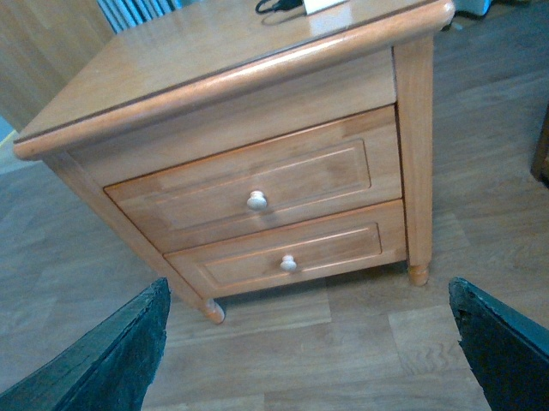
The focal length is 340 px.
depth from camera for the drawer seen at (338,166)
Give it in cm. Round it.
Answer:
The drawer seen at (338,166) has a depth from the camera of 42cm.
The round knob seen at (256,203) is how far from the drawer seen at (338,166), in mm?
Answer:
The Euclidean distance from the drawer seen at (338,166) to the round knob seen at (256,203) measures 113mm.
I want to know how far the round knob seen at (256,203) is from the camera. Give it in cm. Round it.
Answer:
The round knob seen at (256,203) has a depth from the camera of 44cm.
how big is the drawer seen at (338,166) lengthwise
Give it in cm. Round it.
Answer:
In real life, the drawer seen at (338,166) is about 37cm long.
